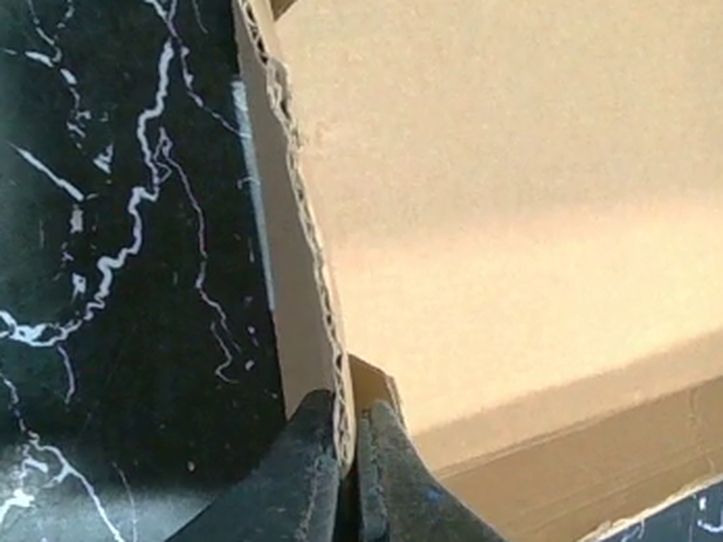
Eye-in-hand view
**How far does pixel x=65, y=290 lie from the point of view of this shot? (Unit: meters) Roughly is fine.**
0.21 m.

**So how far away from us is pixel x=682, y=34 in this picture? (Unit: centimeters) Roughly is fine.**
30 cm.

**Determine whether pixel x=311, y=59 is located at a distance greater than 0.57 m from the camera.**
No.

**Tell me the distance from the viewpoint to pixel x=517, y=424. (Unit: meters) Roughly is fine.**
0.27 m.

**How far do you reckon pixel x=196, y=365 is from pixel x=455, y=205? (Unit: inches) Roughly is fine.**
3 in.

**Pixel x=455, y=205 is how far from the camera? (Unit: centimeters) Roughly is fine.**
26 cm.

